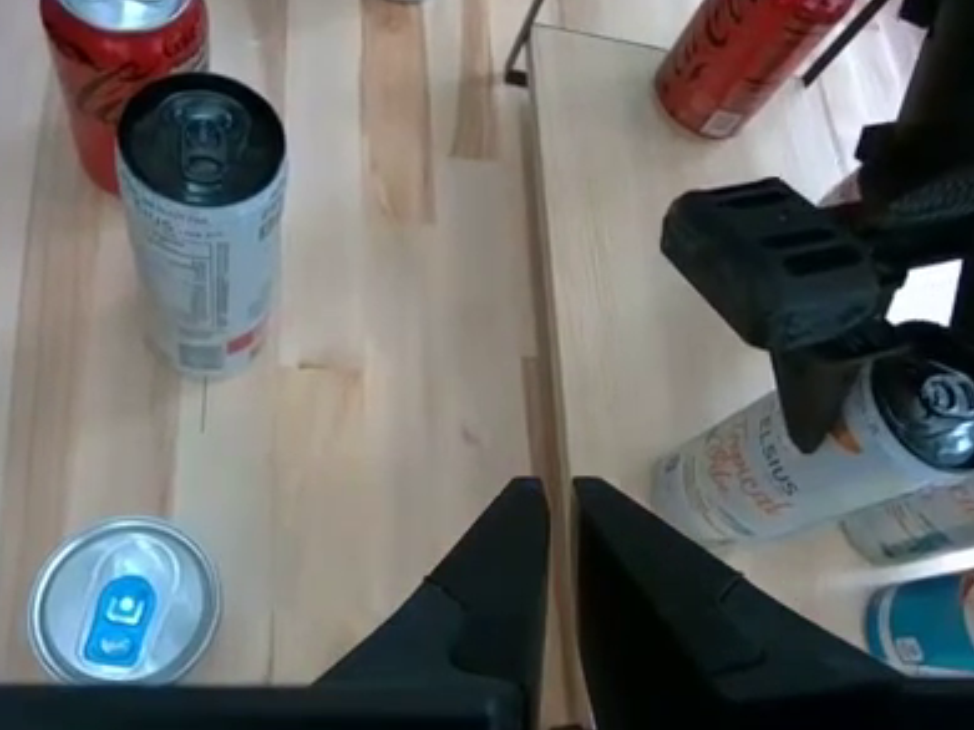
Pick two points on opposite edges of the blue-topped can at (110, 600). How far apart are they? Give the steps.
Physical size: about 5.1 cm
Endpoints: (31, 600), (217, 600)
Size in the image = 217 - 31 = 186 px
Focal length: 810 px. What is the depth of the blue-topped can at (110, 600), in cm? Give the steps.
Depth = focal length * physical size / size in the image = 810 * 5.1 / 186 = 22.2 cm
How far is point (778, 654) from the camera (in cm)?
6.2
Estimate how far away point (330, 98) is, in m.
0.482
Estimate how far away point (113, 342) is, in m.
0.391
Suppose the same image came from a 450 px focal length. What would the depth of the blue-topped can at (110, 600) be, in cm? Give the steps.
Depth = focal length * physical size / size in the image = 450 * 5.1 / 186 = 12.3 cm
